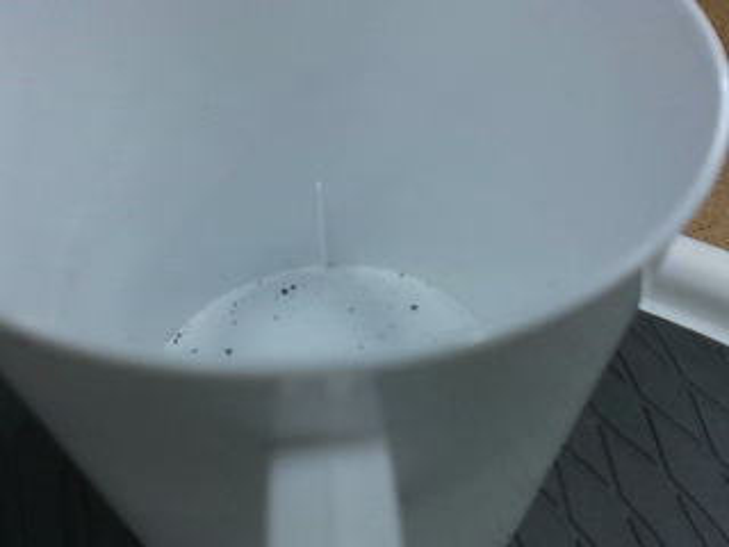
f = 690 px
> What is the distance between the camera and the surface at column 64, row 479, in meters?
The depth is 0.117 meters.
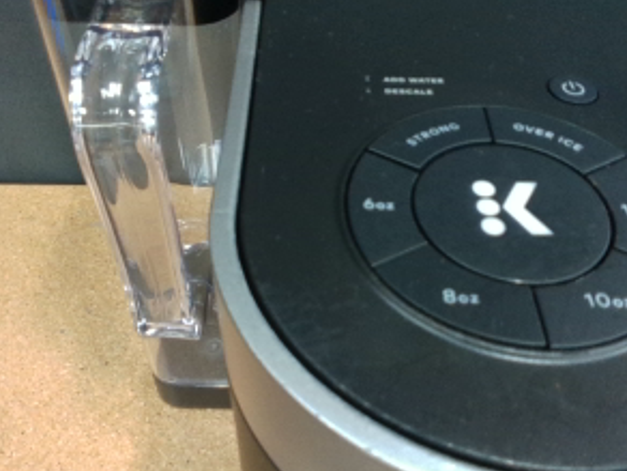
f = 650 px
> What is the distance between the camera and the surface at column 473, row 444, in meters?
The depth is 0.097 meters.
